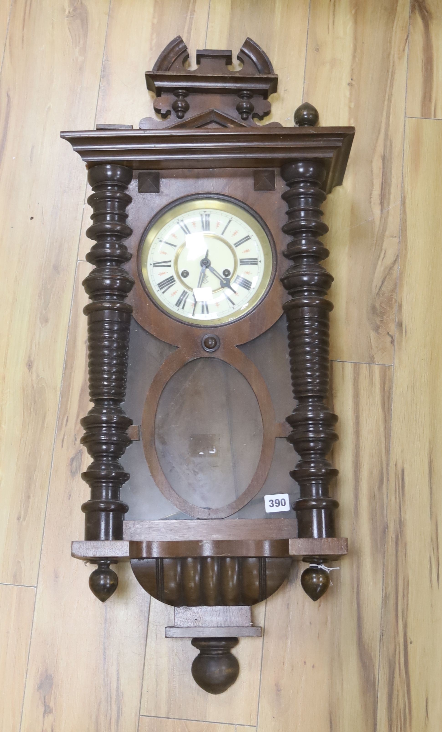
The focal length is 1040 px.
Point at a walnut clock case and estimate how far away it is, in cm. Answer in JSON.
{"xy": [198, 335], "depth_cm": 140.8}
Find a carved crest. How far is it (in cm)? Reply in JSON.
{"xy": [210, 87], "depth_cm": 150.6}
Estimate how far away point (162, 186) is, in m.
1.446
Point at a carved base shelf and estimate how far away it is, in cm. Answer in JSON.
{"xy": [210, 549], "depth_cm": 131.8}
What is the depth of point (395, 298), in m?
1.523
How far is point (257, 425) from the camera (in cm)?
139.1
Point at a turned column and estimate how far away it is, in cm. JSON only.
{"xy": [310, 358], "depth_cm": 137.6}
